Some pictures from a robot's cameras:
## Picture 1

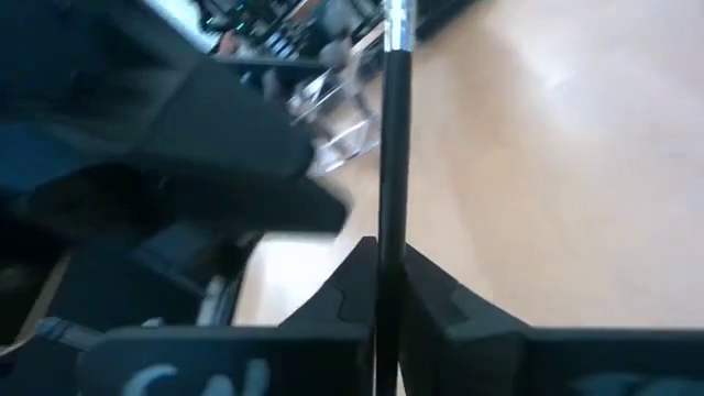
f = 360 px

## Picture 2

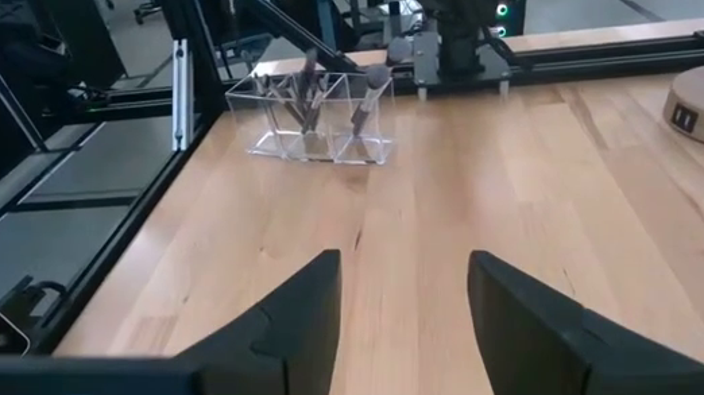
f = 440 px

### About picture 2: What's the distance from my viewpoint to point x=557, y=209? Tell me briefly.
The distance between the lens and point x=557, y=209 is 385 millimetres.

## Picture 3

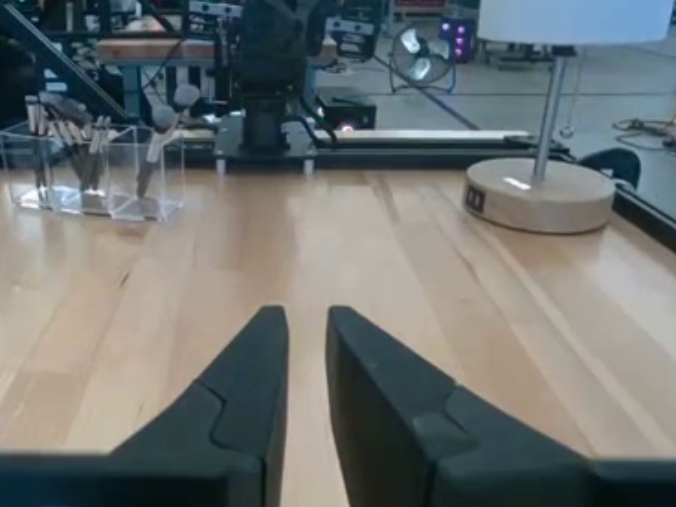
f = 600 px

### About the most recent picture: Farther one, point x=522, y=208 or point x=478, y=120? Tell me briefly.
Given point x=522, y=208 and point x=478, y=120, the farther one from the lens is point x=478, y=120.

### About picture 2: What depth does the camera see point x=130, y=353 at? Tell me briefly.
From where the picture was taken, point x=130, y=353 is about 332 millimetres away.

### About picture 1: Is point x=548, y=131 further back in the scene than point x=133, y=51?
Yep.

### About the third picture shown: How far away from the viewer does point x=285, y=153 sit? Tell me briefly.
The range from the camera to point x=285, y=153 is 724 millimetres.

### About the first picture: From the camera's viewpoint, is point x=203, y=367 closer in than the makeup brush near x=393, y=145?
Yep.

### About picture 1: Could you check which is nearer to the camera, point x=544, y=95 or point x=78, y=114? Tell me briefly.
Of point x=78, y=114 and point x=544, y=95, the one nearer the lens is point x=78, y=114.

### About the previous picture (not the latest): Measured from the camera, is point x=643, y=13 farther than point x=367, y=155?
Yep.

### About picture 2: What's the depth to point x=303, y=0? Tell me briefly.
The z-distance from the camera to point x=303, y=0 is 1771 millimetres.

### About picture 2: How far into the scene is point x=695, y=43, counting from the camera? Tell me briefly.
The distance from the camera to point x=695, y=43 is 571 millimetres.

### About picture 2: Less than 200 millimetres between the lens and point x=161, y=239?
Nope.

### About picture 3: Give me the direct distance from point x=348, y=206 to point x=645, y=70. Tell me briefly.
The actual distance between point x=348, y=206 and point x=645, y=70 is close to 4620 millimetres.

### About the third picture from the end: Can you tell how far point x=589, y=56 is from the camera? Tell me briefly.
Looking through the camera, point x=589, y=56 is about 246 millimetres away.

